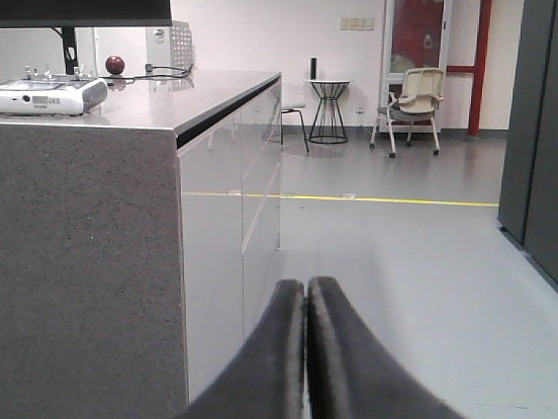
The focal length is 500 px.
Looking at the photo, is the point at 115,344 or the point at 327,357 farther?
the point at 115,344

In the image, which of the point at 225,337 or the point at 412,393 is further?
the point at 225,337

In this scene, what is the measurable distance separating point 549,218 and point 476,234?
2.053 feet

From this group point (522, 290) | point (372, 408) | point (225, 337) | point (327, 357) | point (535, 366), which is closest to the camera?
point (372, 408)

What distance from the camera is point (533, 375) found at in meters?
1.796

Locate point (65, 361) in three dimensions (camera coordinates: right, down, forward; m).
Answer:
(-0.374, 0.265, 0.895)

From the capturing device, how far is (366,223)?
3.278 m

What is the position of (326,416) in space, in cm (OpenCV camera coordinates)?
(0.8, 3.7, 9.2)

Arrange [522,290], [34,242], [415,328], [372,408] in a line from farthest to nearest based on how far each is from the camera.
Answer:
[522,290]
[415,328]
[34,242]
[372,408]

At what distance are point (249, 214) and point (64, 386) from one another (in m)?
0.801

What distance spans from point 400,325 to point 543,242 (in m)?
0.996

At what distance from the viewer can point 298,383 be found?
78 millimetres

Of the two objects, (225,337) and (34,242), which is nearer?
(34,242)

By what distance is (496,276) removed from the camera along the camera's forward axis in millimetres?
2533

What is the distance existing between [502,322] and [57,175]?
192.2 cm

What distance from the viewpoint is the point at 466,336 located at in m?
2.028

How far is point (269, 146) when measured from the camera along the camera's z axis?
82.74 inches

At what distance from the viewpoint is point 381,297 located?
2.316m

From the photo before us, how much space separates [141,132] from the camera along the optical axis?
762 mm

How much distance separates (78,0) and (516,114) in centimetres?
244.8

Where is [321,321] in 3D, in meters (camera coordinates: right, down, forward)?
(0.008, 0.021, 0.098)

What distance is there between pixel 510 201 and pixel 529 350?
127.3 centimetres

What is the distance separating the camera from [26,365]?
0.902 m
